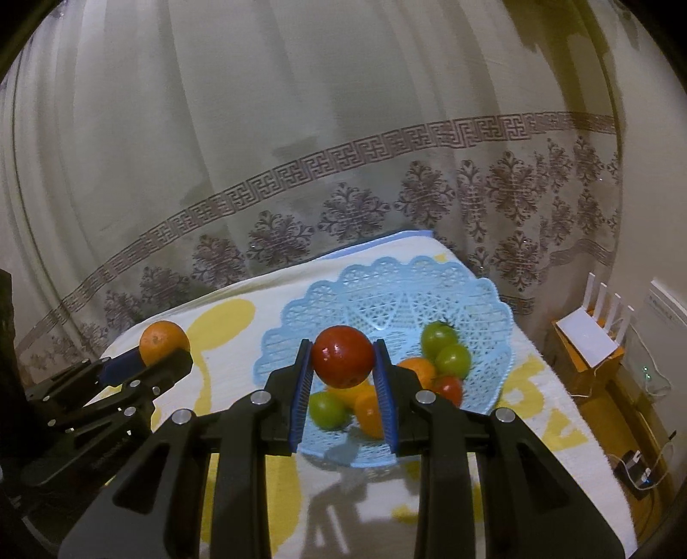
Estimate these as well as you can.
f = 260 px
Along the optical axis, the spot at pixel [550, 346] is offset behind the spot at pixel [277, 201] by 198 millimeters.
Of the spot at pixel [320, 437] and the spot at pixel [299, 228], the more distant from the viewpoint is the spot at pixel [299, 228].
The distance from the camera to the spot at pixel [350, 249] is 490 millimeters.
The scene depth at the spot at pixel [424, 417] is 71 millimeters.
The scene depth at the spot at pixel [389, 84] is 373 millimeters.
The 3D distance between the spot at pixel [350, 249] and the spot at pixel [299, 228] comes to 111 millimeters.
The direct distance between the spot at pixel [320, 437] and the spot at pixel [277, 201] works out to 417 millimeters.
